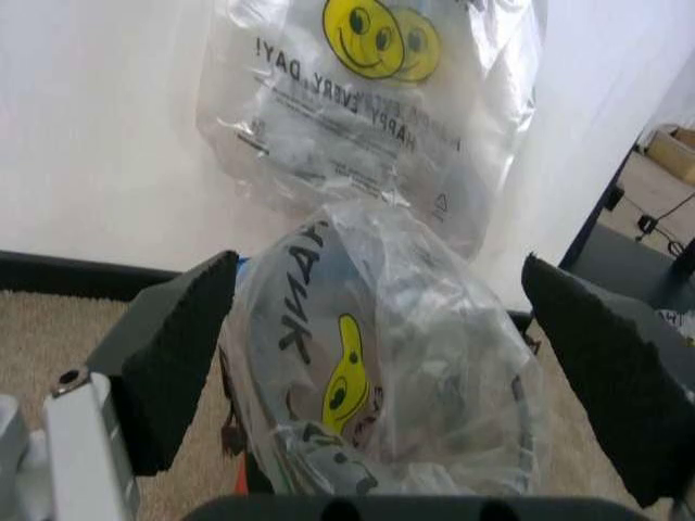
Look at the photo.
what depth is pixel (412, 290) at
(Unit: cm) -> 33.9 centimetres
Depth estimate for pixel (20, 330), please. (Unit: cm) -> 45.8 centimetres
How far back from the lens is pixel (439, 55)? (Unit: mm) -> 401 millimetres
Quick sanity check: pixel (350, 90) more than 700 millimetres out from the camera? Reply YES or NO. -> NO
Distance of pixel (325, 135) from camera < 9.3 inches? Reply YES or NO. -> NO
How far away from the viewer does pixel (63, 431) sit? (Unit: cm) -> 6.1 centimetres
